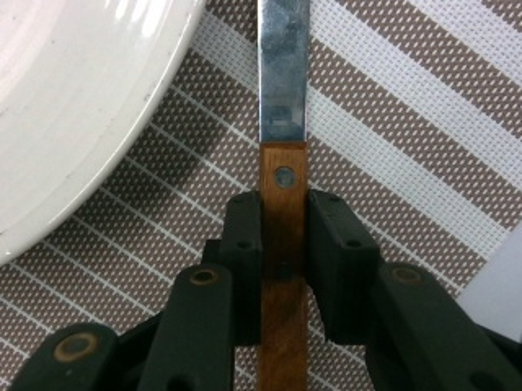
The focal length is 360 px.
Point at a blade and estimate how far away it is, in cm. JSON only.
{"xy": [286, 116], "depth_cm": 9.1}
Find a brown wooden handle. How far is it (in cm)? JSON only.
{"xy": [281, 370], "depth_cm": 9.4}
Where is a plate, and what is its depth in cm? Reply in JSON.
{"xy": [39, 75], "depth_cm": 9.0}
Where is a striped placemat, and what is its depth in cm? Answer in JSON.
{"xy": [454, 98], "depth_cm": 10.3}
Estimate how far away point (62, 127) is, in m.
0.081
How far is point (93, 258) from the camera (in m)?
0.114
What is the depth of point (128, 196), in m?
0.111
